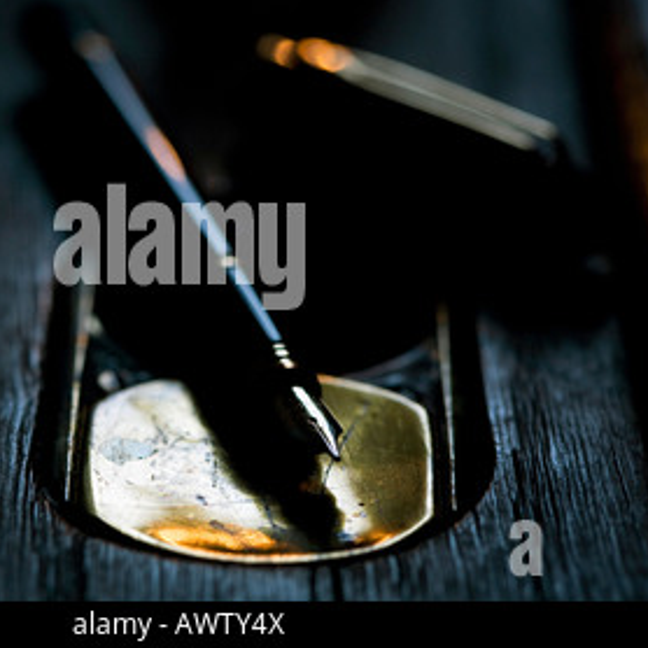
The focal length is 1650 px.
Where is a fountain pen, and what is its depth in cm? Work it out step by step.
Position in the image: (187, 196)
Opposite edges: (57, 5), (336, 458)
Apparent size = √((336 − 57)² + (458 − 5)²) = 532 px
True size ≈ 10.4 cm
Depth = focal length × true size ÷ apparent size = 1650 × 10.4 ÷ 532 = 32.3 cm
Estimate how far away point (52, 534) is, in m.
0.269
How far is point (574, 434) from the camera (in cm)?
28.4
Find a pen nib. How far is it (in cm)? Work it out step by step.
Position in the image: (320, 420)
Opposite edges: (297, 385), (339, 460)
Apparent size = √((339 − 297)² + (460 − 385)²) = 86 px
True size ≈ 1.4 cm
Depth = focal length × true size ÷ apparent size = 1650 × 1.4 ÷ 86 = 26.9 cm
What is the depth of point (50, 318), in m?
0.311
